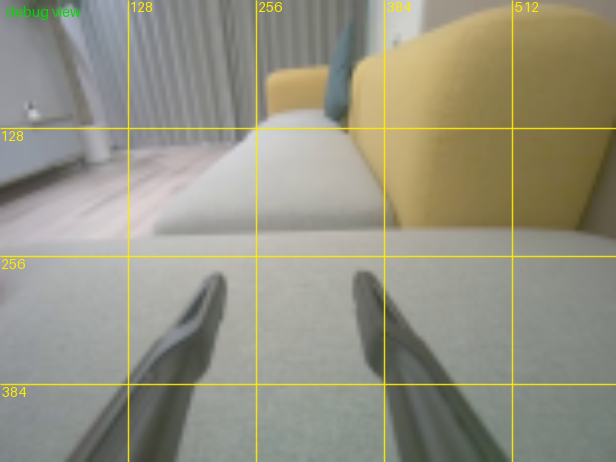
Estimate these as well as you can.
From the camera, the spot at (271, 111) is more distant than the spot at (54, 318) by 261 centimetres.
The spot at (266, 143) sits 130 centimetres from the camera.
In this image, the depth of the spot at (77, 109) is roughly 305 centimetres.
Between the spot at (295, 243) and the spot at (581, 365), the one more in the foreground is the spot at (581, 365).
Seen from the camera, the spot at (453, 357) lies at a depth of 26 centimetres.
